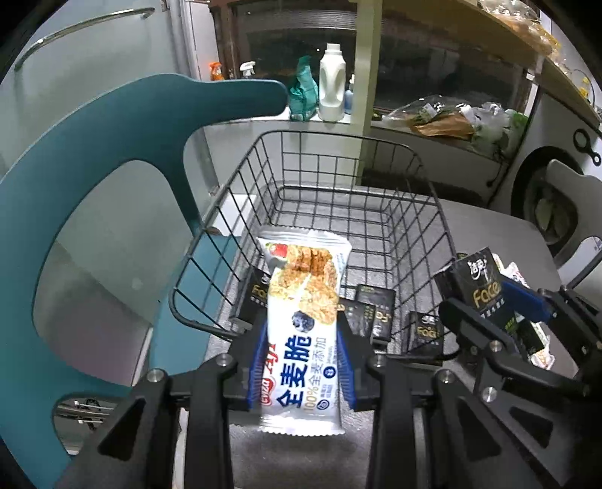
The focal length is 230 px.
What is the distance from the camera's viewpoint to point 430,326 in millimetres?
215

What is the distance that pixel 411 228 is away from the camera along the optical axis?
0.326 meters

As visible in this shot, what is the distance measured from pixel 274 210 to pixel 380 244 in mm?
167

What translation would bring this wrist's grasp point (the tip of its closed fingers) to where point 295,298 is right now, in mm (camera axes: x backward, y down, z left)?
(29, -16, 1)

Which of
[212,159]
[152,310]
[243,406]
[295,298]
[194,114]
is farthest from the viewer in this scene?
[212,159]

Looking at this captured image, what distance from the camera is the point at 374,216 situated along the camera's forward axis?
34.2 cm

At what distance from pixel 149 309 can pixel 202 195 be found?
0.556 metres

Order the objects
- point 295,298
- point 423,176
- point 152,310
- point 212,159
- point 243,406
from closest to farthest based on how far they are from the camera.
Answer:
point 243,406 → point 295,298 → point 152,310 → point 423,176 → point 212,159

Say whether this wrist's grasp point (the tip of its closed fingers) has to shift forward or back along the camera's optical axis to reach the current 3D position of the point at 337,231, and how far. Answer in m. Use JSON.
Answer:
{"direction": "forward", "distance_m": 0.191}

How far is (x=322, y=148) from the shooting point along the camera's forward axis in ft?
2.750

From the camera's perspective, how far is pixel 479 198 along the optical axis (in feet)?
2.726

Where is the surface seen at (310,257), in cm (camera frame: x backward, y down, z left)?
(-11.4, 0.1, -0.6)

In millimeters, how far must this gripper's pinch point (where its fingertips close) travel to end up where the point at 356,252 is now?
193

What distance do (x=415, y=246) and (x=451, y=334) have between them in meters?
0.138

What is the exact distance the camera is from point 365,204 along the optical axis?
349 millimetres

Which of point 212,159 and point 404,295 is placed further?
point 212,159

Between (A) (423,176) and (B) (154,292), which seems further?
(A) (423,176)

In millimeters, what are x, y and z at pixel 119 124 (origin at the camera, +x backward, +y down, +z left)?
(-200, -175, 237)

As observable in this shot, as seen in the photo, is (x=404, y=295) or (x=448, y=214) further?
(x=448, y=214)

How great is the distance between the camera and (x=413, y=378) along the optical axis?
2.63 inches

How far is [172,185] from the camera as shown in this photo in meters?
0.313

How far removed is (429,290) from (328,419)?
0.802 feet

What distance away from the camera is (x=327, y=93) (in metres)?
0.669

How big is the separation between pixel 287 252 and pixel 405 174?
36.61 inches

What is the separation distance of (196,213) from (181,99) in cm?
20.5

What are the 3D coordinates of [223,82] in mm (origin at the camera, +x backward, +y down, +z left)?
(-243, -244, 105)

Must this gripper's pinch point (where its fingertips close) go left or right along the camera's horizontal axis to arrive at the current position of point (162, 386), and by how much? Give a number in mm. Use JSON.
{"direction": "left", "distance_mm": 46}
